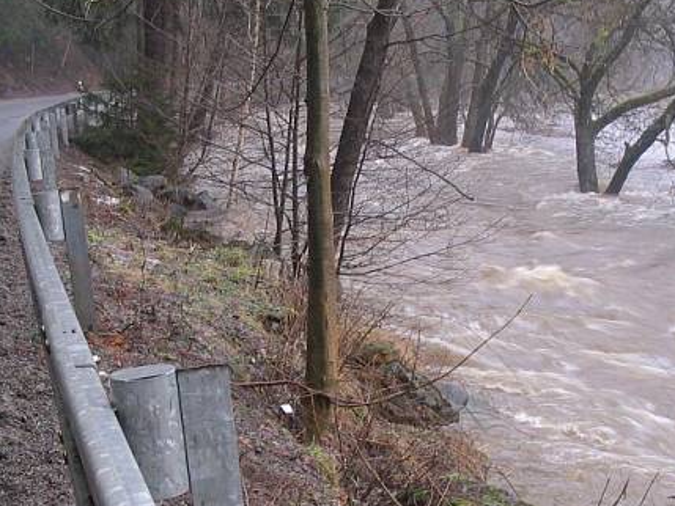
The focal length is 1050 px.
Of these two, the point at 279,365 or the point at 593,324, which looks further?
the point at 593,324

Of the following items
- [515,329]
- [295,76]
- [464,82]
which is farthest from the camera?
[464,82]

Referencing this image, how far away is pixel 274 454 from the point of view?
5.86 metres

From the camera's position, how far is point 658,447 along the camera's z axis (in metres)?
9.26

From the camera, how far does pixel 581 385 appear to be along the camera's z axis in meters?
10.9

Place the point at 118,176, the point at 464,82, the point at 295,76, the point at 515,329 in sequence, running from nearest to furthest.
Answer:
1. the point at 295,76
2. the point at 515,329
3. the point at 118,176
4. the point at 464,82

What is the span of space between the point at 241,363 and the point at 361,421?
97 centimetres

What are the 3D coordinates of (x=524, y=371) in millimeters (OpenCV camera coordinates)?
(1995, 1272, 11254)

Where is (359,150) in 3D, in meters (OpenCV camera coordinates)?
(0.22, -1.06, 10.88)

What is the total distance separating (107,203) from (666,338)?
7.13 metres

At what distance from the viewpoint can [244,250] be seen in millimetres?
12514

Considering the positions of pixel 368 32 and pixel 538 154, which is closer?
pixel 368 32

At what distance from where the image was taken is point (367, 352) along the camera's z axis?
895 centimetres

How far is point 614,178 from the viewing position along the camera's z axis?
24.5m

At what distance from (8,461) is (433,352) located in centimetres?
673

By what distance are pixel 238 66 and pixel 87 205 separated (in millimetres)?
2619

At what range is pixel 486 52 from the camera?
19337 mm

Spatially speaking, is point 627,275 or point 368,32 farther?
point 627,275

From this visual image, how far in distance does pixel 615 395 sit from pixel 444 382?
1.98 m

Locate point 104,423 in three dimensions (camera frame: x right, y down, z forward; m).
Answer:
(-0.50, 0.37, 2.23)

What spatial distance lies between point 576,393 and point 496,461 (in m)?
2.42

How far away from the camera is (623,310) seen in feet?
47.2

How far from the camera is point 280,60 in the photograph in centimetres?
1106
